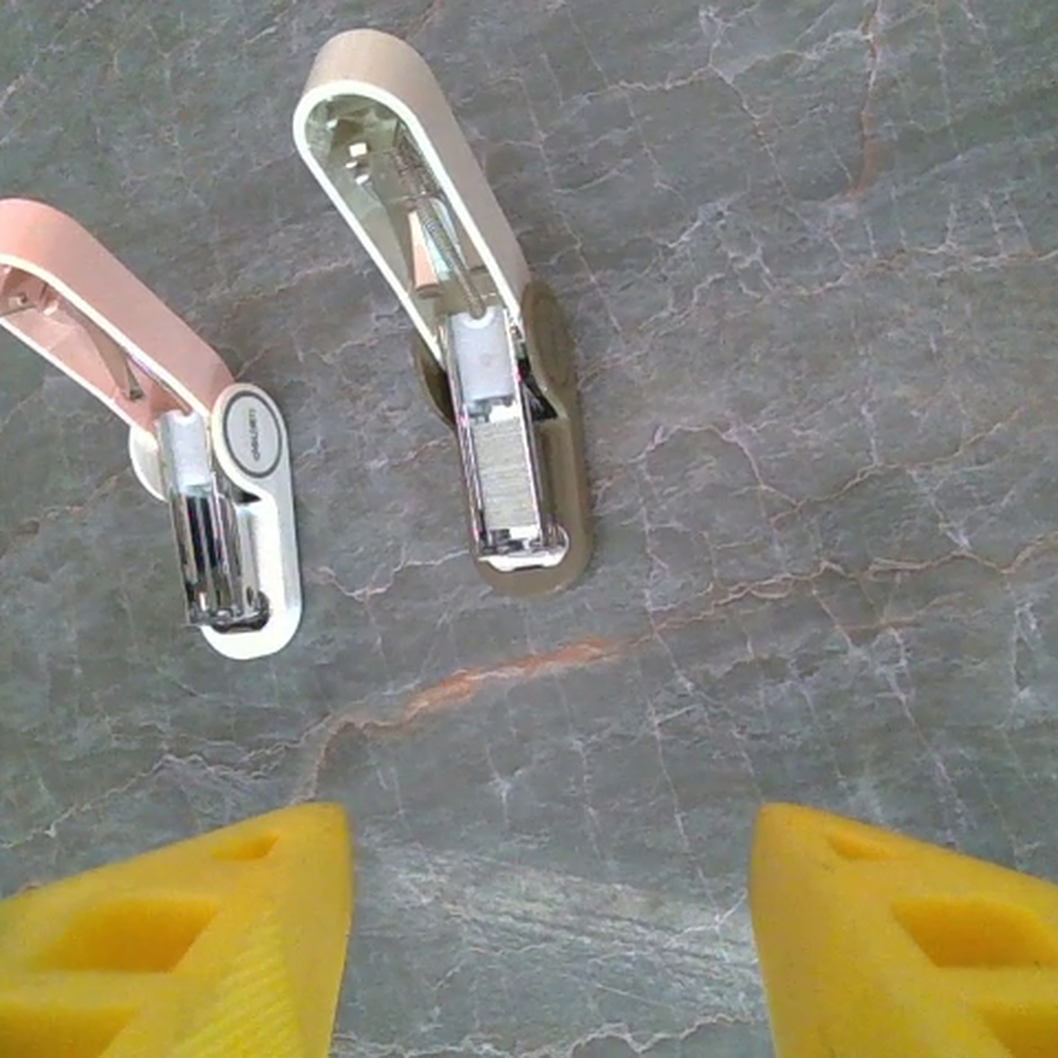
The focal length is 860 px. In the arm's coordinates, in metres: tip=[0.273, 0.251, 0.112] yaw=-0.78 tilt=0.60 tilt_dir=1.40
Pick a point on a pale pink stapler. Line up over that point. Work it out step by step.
Pale pink stapler: at (210, 450)
Going straight down, the gripper lands at: (717, 701)
Error right in the image ≈ -0.110 m
Error up in the image ≈ 0.054 m
Image right, in the arm's axes = (cos(yaw), sin(yaw)) = (cos(-0.78), sin(-0.78)) = (0.711, -0.703)
Image up, in the arm's axes = (-sin(yaw), cos(yaw)) = (0.703, 0.711)
Move = error right × image right + error up × image up = -0.110 × (0.711, -0.703) + 0.054 × (0.703, 0.711) = (-0.040, 0.116) m
Target = tip + move = (0.273, 0.251) + (-0.040, 0.116) = (0.233, 0.367) m
Length of the move = √((-0.040)² + 0.116²) = 0.123 m
Lined up already (within 0.02 m)? 0.123 ≥ 0.02, so no
